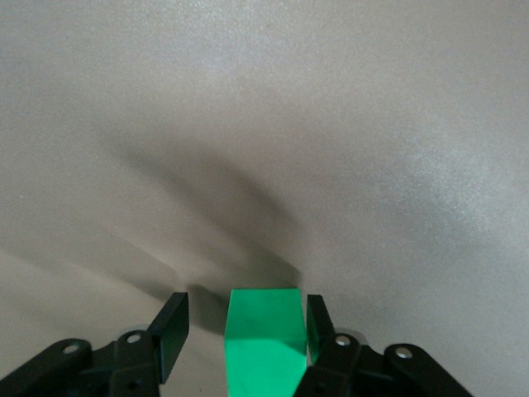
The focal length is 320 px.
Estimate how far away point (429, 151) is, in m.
0.135
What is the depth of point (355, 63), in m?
0.124
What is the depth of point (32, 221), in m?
0.147
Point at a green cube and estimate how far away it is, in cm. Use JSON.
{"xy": [263, 342], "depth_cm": 12.1}
